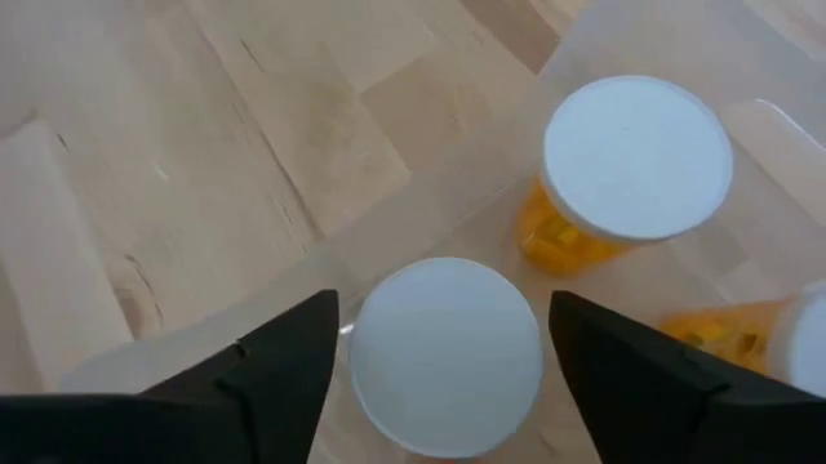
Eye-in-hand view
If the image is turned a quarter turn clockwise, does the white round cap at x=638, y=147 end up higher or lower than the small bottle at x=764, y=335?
higher
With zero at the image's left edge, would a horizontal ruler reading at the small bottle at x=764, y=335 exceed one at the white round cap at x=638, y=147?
yes
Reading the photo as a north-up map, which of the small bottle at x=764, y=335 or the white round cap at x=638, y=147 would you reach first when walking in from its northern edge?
the white round cap
